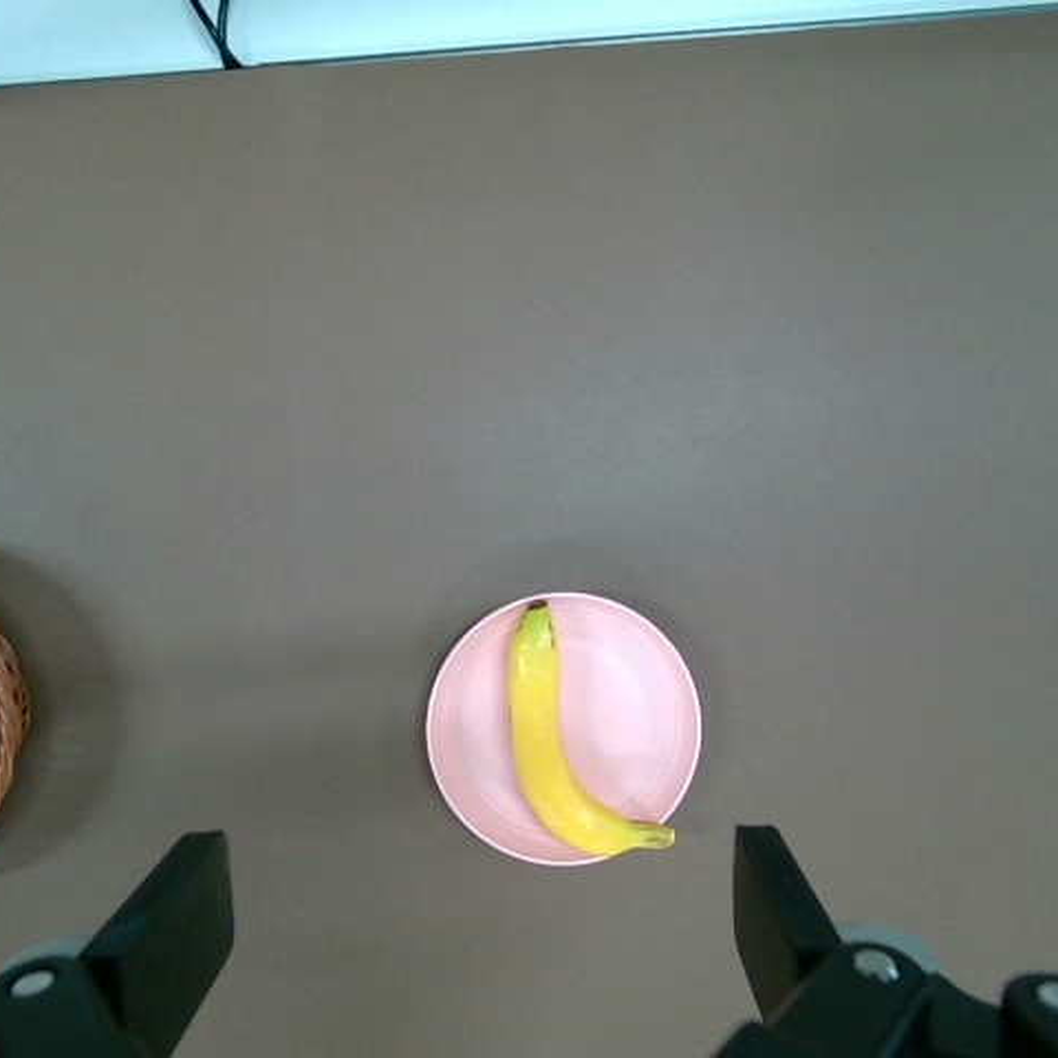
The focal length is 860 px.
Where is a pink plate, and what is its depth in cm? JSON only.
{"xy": [629, 699], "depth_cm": 62.6}
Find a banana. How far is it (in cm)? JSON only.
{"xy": [574, 816], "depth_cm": 59.6}
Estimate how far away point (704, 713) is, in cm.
63.3
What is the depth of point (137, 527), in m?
0.625
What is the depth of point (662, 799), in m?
0.615
